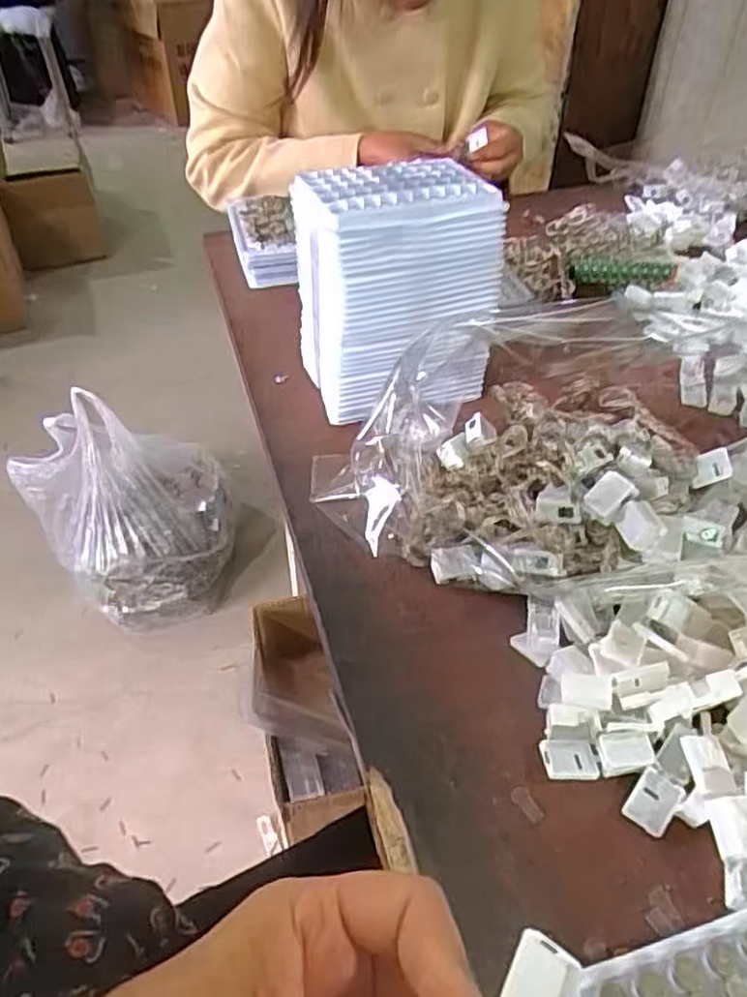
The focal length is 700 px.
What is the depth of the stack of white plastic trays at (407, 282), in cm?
53.3
